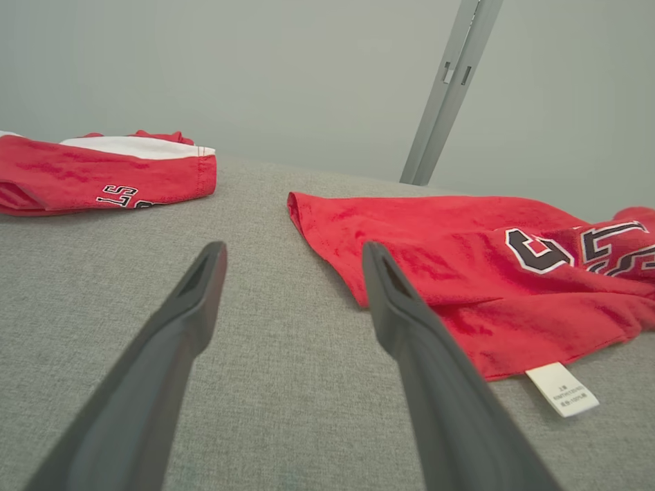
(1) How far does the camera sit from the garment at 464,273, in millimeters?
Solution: about 263 mm
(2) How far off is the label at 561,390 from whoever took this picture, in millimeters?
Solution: about 218 mm
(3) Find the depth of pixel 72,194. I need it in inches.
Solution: about 9.7 in
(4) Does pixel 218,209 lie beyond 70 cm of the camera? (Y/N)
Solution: N
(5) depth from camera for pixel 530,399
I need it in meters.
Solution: about 0.223 m
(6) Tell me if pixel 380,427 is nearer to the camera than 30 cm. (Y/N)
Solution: Y
